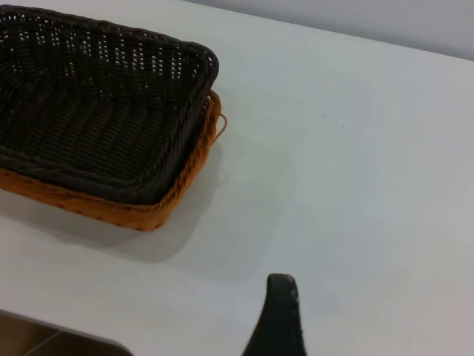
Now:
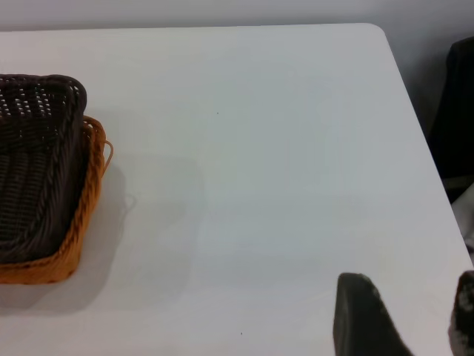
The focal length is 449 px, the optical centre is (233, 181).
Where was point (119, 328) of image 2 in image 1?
[189, 290]
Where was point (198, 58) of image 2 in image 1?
[320, 60]
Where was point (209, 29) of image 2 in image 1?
[336, 35]
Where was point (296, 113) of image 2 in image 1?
[405, 138]
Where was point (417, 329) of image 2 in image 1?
out of view
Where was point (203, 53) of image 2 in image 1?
[325, 57]
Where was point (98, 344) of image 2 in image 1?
[167, 298]
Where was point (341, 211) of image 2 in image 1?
[429, 247]
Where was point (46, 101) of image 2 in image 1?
[179, 64]
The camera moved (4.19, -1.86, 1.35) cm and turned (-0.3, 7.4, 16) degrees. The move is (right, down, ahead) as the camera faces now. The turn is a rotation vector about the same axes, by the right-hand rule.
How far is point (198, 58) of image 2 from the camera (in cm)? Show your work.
Match in image 1: (320, 60)
Lens distortion: small
Without the rotation = (320, 60) rotated by (0.3, -7.4, -16) degrees = (225, 48)
Disparity in x = 225 - 198 = 27 px
Pixels from centre = 225 - 233 = -8 px
Depth = (focal length × move right - pixels from centre × move ahead) / disparity = (449 × 4.19 - (-8) × 1.35) / 27 = (1881.31 - (-10.8)) / 27 = 1892.11 / 27 = 70.1 cm
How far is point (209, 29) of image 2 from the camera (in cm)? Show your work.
Match in image 1: (336, 35)
Lens distortion: small
Without the rotation = (336, 35) rotated by (0.3, -7.4, -16) degrees = (234, 20)
Disparity in x = 234 - 209 = 25 px
Pixels from centre = 234 - 233 = 1 px
Depth = (focal length × move right - pixels from centre × move ahead) / disparity = (449 × 4.19 - 1 × 1.35) / 25 = (1881.31 - 1.35) / 25 = 1879.96 / 25 = 75.2 cm
